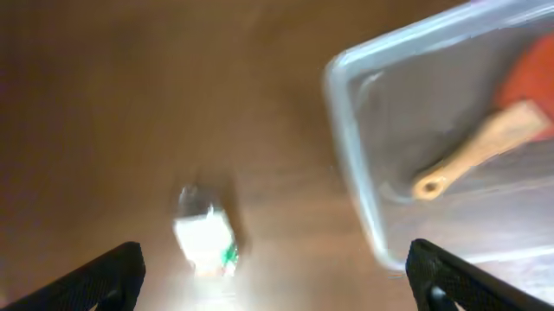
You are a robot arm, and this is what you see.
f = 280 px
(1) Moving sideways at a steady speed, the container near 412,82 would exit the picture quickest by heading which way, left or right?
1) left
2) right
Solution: 2) right
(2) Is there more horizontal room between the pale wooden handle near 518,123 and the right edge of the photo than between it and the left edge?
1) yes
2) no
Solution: 2) no
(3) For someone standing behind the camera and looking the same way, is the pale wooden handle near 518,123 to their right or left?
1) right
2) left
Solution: 1) right
